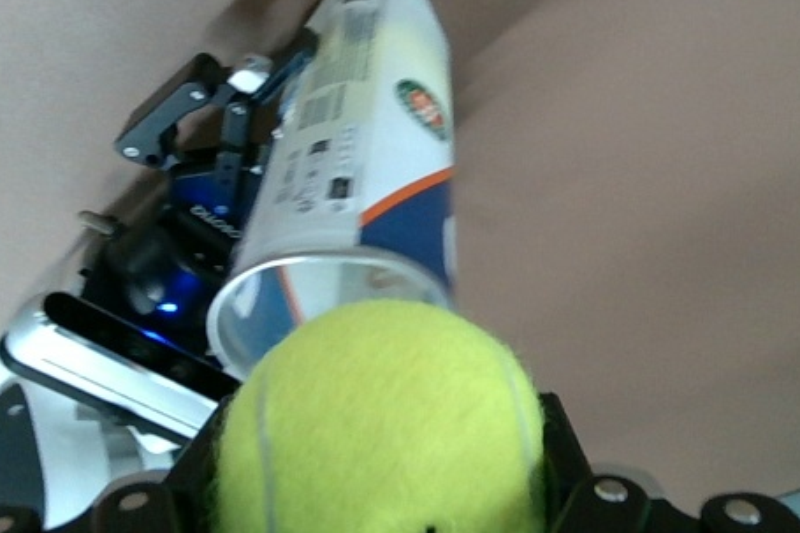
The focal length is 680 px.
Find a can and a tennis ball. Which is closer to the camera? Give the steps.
Can: at (350, 222), depth ≈ 19.9 cm
Tennis ball: at (382, 445), depth ≈ 11.6 cm
Depths: 11.6 < 19.9
Closer: tennis ball
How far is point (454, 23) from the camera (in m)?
0.370
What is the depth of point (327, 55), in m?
0.281
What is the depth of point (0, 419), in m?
0.358
